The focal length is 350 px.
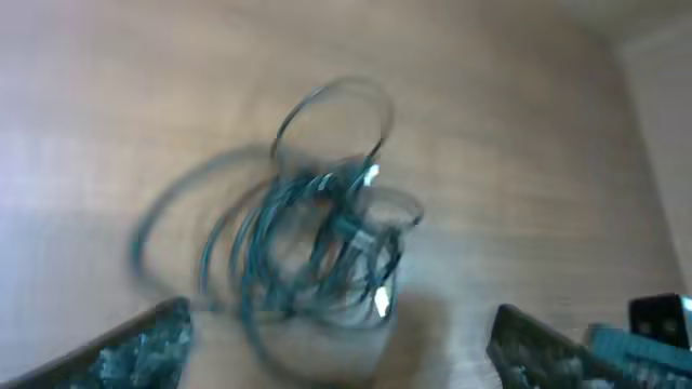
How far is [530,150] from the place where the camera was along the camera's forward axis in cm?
43.1

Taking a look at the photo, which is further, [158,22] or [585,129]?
[585,129]

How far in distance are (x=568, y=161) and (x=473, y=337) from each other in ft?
0.996

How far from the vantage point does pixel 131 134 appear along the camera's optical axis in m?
0.209

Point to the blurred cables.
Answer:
(324,249)

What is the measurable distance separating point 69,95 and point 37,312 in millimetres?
117

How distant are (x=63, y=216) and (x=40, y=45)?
9.8cm

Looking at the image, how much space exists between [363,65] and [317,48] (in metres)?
0.047

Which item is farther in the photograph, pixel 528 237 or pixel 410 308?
pixel 528 237

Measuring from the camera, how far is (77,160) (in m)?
0.192

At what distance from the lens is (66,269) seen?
0.587ft

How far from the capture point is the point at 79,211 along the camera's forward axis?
0.614 feet

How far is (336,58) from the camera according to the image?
304mm

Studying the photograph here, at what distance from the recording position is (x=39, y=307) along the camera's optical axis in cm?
17.0

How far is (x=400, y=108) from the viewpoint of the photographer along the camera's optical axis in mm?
330

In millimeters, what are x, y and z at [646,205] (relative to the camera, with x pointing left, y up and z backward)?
(-496, -17, -575)

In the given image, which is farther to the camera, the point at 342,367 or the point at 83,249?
the point at 342,367

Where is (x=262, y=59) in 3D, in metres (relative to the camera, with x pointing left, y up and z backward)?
(0.064, 0.103, -0.266)
